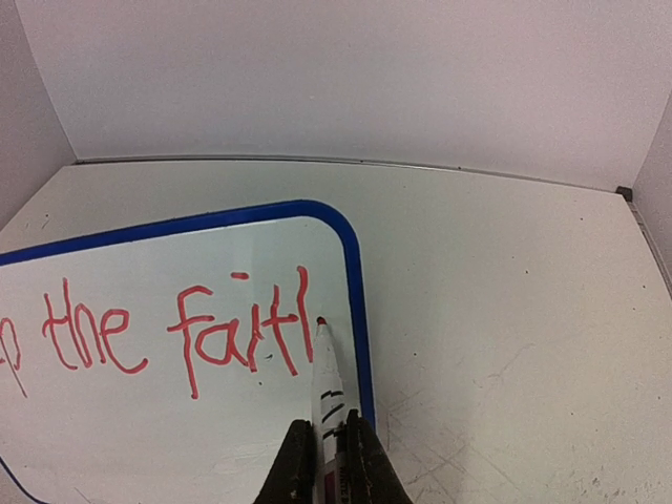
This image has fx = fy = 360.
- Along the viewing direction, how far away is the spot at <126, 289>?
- It's roughly 13.7 centimeters from the lens.
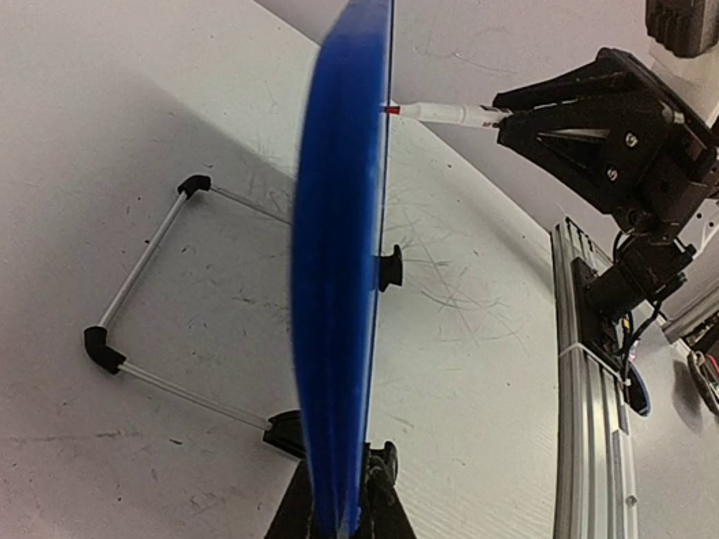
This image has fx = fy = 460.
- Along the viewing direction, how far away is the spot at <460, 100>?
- It's roughly 65.5 centimeters from the lens.
